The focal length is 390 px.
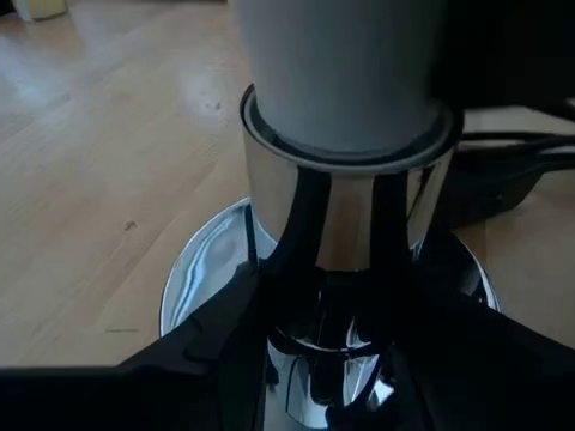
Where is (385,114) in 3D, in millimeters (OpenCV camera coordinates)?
(15, -16, 61)

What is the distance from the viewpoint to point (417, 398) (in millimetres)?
89

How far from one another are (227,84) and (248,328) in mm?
233

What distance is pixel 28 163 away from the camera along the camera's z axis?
211mm

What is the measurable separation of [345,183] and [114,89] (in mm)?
262

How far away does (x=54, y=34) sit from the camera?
370mm

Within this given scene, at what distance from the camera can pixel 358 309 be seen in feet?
0.282

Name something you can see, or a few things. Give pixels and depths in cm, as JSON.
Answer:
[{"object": "shiny chrome socket", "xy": [330, 228], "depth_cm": 7.4}]

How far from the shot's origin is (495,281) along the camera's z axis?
0.143 meters

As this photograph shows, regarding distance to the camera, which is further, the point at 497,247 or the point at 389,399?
the point at 497,247

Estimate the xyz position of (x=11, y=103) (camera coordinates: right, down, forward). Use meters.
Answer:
(-0.187, -0.076, 0.266)

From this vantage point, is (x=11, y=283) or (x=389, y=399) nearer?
(x=389, y=399)

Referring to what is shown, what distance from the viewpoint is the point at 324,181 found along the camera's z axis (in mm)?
67

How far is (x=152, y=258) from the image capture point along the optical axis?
15.8 centimetres

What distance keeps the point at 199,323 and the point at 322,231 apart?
29 millimetres

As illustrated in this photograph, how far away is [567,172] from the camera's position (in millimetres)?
190

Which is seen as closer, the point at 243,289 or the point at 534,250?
the point at 243,289

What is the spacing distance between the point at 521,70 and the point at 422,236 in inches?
1.56
